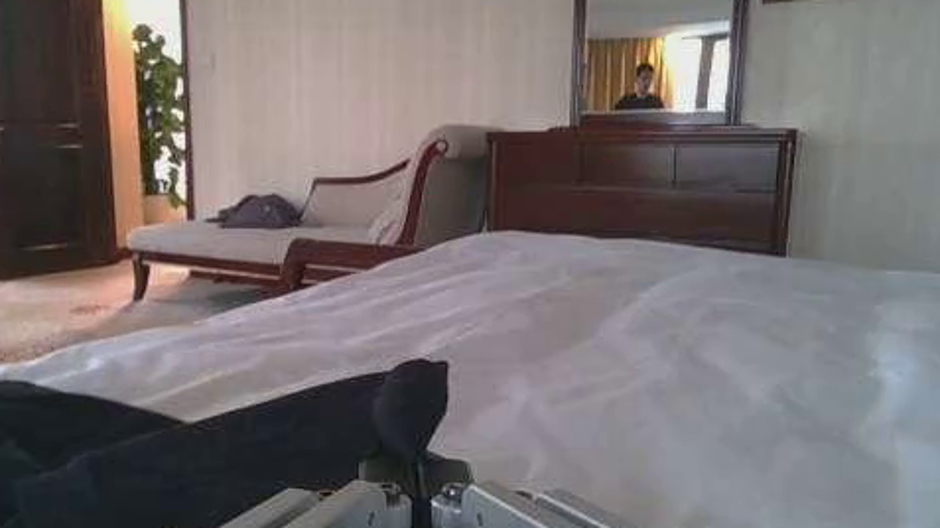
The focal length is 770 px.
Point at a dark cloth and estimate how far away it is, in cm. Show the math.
Pixel: (261, 211)
Edge pixels: (219, 211), (298, 211)
Span in the image = 298 - 219 = 79 px
True span ≈ 45.4 cm
Distance = focal length × true span / span in the image = 770 × 45.4 / 79 = 442.5 cm
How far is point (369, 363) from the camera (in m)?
0.722
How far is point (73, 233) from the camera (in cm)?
503.9
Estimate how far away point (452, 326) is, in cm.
85.4
